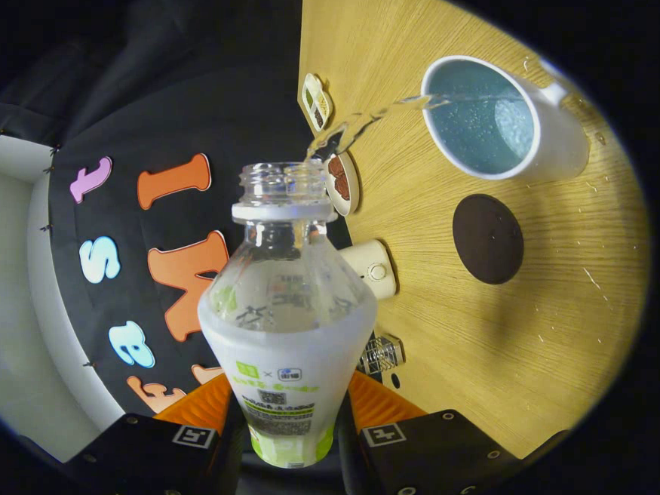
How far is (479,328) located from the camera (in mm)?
246

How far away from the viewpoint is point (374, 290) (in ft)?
1.414

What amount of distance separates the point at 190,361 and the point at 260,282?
888 mm

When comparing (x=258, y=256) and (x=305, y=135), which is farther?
(x=305, y=135)

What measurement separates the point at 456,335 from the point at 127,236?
3.193ft

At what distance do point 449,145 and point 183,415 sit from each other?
226 millimetres

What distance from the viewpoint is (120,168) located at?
0.652 metres

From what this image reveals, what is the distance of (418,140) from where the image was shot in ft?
0.907

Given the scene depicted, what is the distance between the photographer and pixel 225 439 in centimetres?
5.9

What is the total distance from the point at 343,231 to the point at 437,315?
1.439 ft

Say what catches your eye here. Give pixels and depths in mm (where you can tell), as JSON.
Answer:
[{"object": "small wire cube", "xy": [381, 354]}, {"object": "cream cylinder", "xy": [373, 267], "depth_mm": 430}, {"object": "wooden table", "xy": [518, 345]}, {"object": "small framed card", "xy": [317, 100], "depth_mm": 503}, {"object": "white cup", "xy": [499, 121]}, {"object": "round dark brown coaster", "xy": [487, 238], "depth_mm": 222}]

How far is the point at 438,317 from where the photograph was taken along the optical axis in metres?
0.332

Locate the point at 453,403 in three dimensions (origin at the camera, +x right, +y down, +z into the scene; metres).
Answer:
(0.223, 0.284, 0.292)

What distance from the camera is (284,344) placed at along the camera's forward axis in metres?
0.062

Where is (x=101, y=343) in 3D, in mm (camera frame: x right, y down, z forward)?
(-942, 455, 620)

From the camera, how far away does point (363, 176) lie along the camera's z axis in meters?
0.471

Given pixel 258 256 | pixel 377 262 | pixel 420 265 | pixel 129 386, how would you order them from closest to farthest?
1. pixel 258 256
2. pixel 420 265
3. pixel 377 262
4. pixel 129 386
